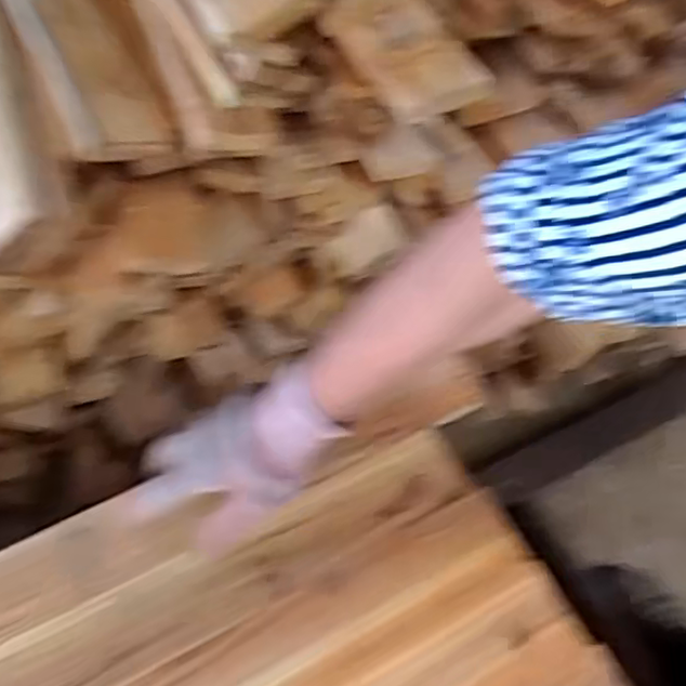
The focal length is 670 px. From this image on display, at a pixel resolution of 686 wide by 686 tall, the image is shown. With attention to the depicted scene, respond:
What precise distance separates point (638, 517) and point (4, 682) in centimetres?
107.3

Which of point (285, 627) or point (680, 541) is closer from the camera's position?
point (285, 627)

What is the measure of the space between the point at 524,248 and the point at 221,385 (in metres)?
0.56

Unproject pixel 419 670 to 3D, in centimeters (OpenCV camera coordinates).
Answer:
(5.1, 22.0, 49.1)

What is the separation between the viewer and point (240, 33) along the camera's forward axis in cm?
42.5

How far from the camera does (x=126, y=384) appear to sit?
0.79 m

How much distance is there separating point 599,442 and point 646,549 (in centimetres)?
19.6

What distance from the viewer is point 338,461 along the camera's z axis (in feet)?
1.85

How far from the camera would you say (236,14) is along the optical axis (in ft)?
1.43

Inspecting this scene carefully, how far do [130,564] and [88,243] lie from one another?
26.4cm

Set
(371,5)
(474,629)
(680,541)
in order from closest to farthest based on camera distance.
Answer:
(371,5) < (474,629) < (680,541)

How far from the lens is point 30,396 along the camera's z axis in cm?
70.2

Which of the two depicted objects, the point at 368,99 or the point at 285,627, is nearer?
the point at 285,627

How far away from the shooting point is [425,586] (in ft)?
1.69

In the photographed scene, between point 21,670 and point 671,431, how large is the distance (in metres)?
1.17

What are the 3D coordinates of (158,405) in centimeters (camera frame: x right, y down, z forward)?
(-22.4, 7.2, 81.6)

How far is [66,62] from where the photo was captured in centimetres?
48.6

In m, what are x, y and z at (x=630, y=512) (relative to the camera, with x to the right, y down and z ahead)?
(0.503, 0.290, 1.243)

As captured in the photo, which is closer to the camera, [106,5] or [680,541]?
[106,5]

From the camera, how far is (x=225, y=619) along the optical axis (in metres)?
0.50

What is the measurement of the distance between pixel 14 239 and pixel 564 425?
987 millimetres

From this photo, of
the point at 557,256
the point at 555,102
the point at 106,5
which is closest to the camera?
the point at 557,256

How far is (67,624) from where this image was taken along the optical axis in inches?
19.49
